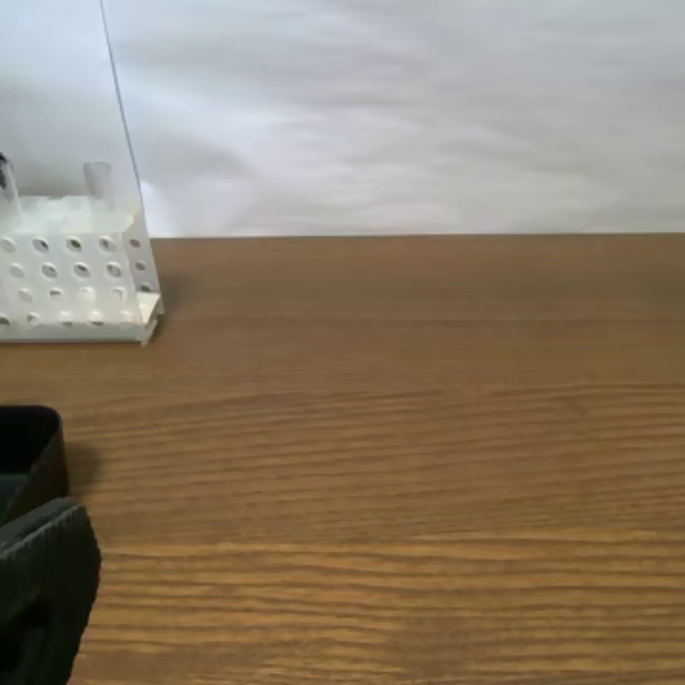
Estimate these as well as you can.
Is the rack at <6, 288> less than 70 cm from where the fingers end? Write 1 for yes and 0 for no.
1

